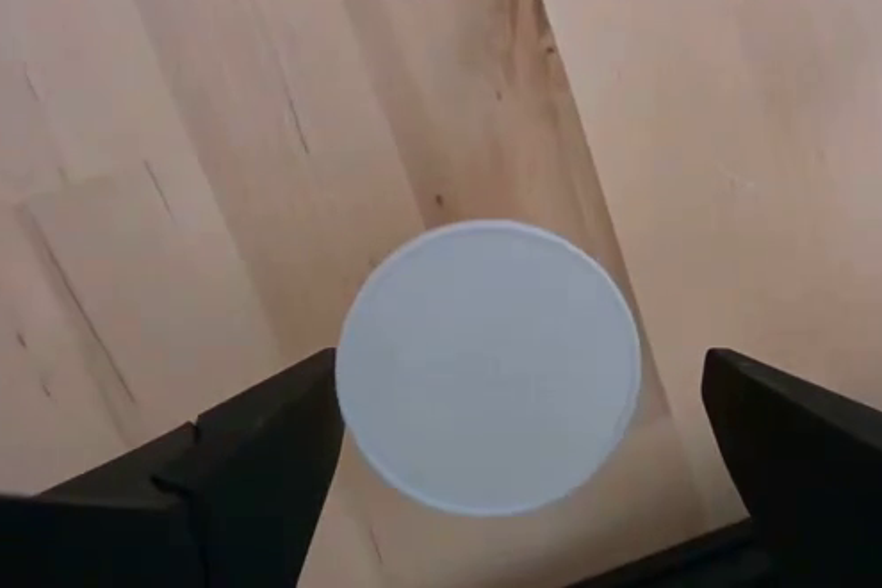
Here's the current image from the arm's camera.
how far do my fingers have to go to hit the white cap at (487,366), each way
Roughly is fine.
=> 0 inches left, 1 inch up, 1 inch back
